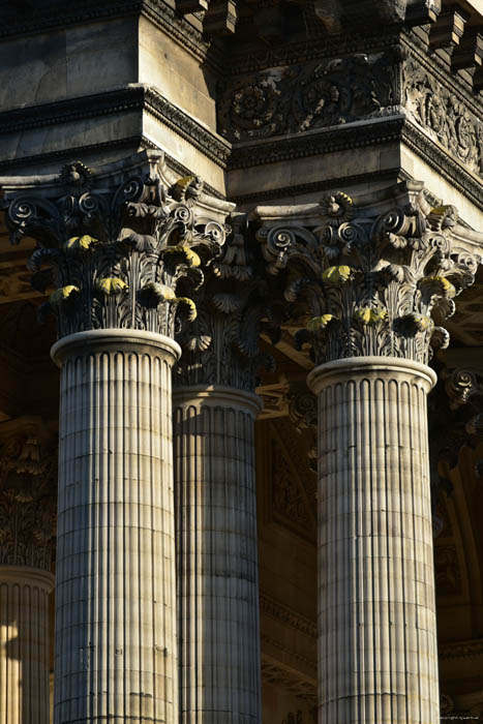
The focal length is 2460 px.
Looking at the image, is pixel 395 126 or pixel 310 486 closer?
pixel 395 126

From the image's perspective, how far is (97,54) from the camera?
42.9 m

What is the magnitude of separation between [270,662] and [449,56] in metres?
22.5

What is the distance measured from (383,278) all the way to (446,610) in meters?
26.0

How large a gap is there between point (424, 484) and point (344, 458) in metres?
1.48

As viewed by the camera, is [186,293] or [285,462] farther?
[285,462]

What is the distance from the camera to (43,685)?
172 ft

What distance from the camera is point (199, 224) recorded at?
4247cm

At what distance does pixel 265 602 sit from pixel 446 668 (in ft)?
20.3

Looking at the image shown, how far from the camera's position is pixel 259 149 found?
44.3 m

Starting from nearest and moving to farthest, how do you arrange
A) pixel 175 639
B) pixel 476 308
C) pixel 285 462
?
pixel 175 639 < pixel 476 308 < pixel 285 462

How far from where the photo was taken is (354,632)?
40.8m

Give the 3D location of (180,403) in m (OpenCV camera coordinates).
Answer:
(-1.08, 0.74, 43.41)

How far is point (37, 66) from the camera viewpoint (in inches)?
1708

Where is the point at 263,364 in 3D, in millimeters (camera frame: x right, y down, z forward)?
(391, 47, 44312)

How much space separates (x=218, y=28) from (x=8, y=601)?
15087 mm

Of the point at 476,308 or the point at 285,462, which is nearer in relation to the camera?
the point at 476,308

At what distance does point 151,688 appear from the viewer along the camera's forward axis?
129 ft

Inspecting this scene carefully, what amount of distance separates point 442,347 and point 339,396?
2.71 m

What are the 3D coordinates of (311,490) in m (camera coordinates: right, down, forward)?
(1.83, 3.35, 64.00)

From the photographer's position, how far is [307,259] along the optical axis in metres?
43.1

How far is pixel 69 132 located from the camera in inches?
1686

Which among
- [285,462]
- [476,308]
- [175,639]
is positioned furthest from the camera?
[285,462]
